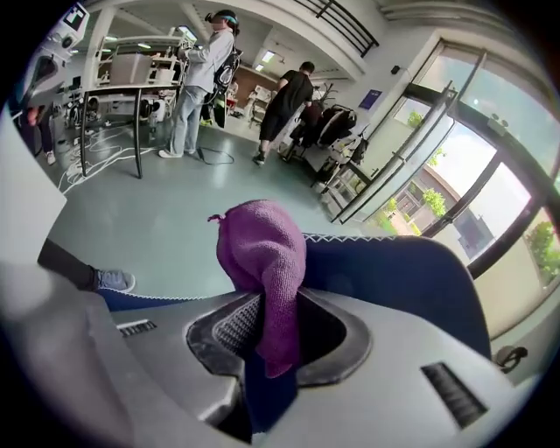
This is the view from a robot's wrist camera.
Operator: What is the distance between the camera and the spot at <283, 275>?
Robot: Close to 9.3 centimeters.
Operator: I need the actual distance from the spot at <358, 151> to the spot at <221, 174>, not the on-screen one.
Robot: Roughly 195.7 centimeters.
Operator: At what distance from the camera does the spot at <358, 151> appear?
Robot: That's 172.4 centimeters.
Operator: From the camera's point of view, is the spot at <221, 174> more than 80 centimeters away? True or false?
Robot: true
